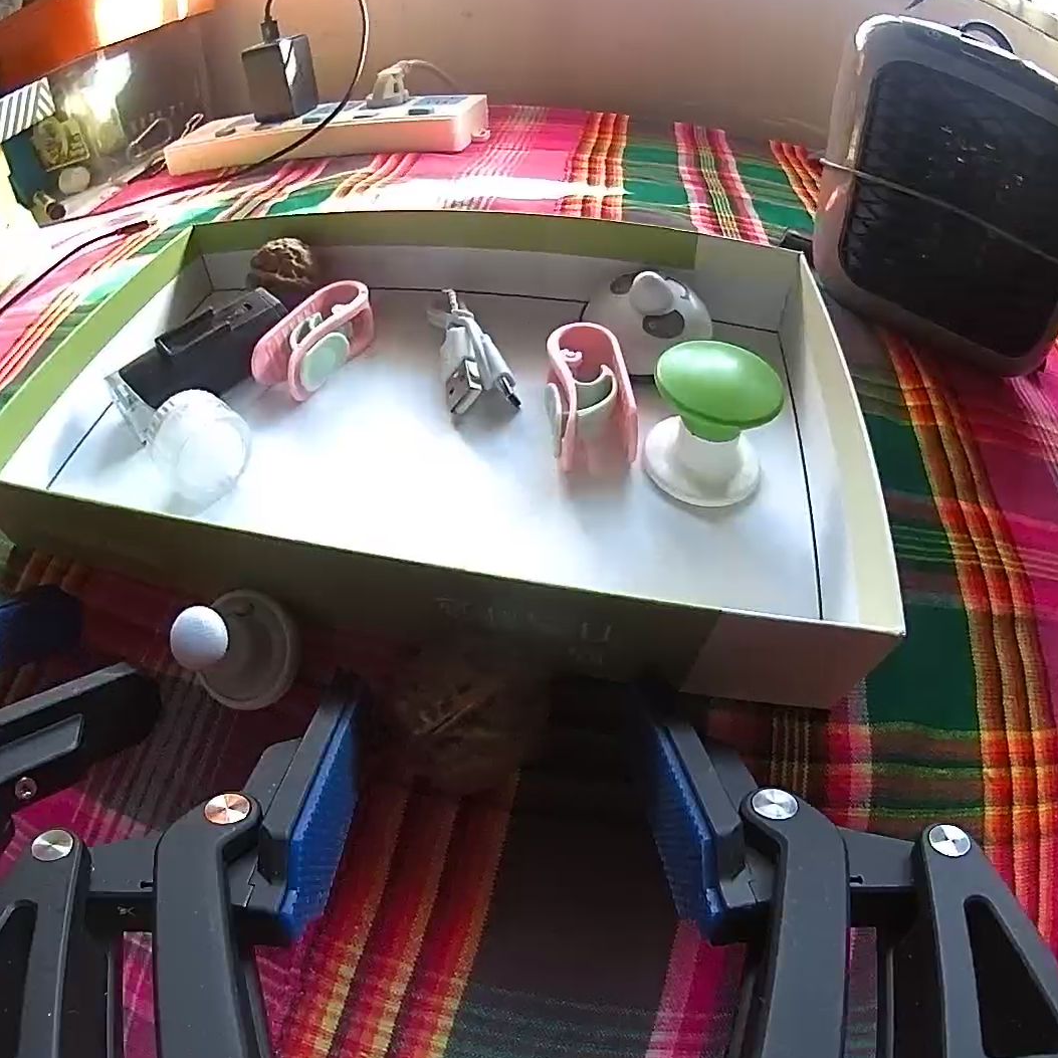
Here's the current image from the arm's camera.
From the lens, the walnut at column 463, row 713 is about 0.10 m away.
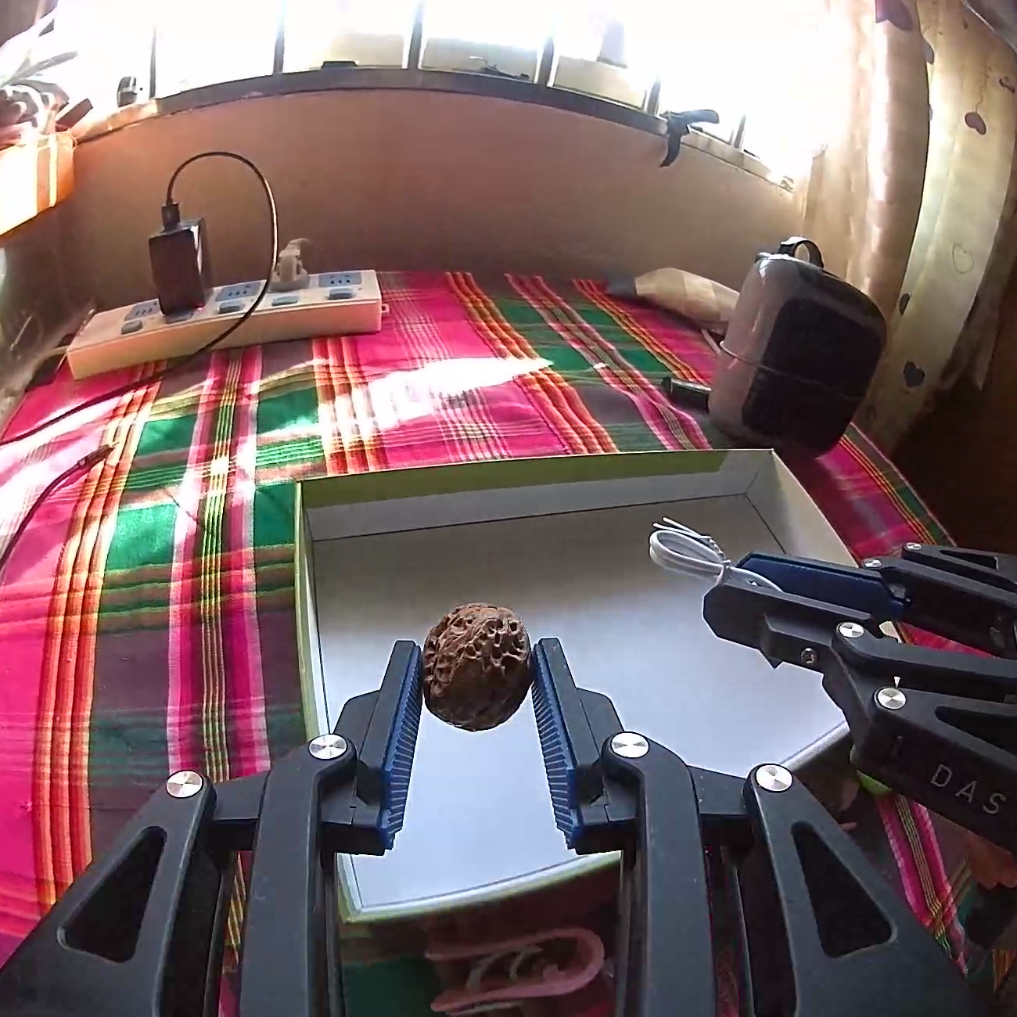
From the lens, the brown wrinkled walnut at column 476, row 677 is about 0.11 m away.
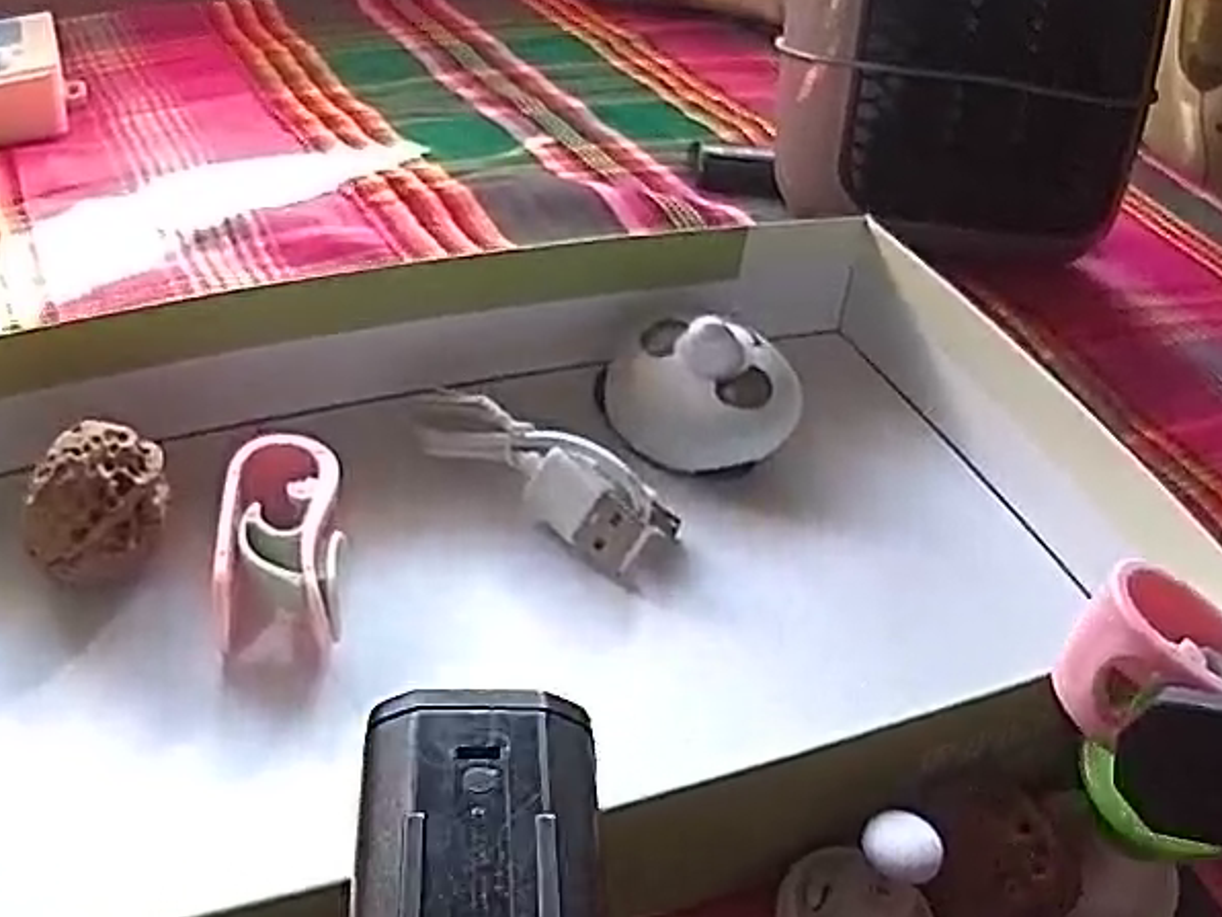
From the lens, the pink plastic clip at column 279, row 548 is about 0.23 m away.
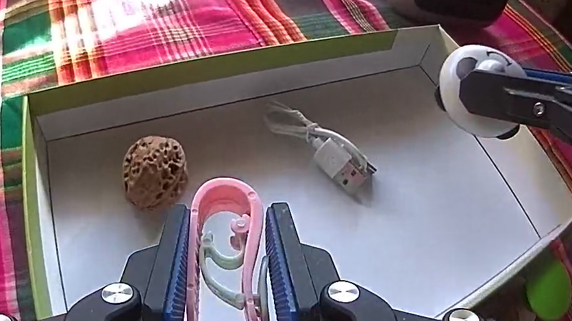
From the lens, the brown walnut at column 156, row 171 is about 0.15 m away.
